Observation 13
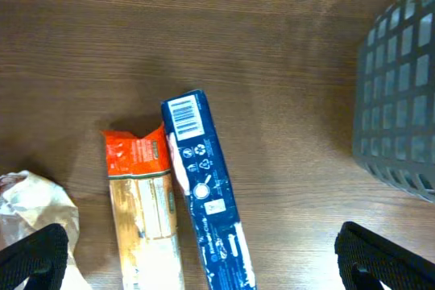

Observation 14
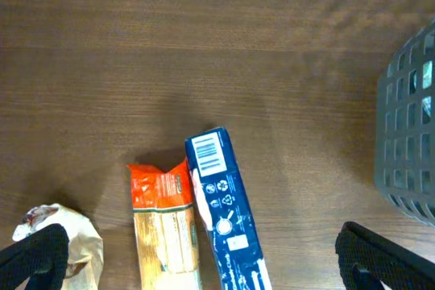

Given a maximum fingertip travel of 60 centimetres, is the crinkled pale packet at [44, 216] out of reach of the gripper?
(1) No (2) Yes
(1) No
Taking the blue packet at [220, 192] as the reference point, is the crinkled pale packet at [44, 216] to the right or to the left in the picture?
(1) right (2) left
(2) left
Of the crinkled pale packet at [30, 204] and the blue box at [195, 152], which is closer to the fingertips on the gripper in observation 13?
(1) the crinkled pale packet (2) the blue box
(2) the blue box
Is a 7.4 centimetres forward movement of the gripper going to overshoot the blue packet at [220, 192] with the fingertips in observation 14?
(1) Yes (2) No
(2) No
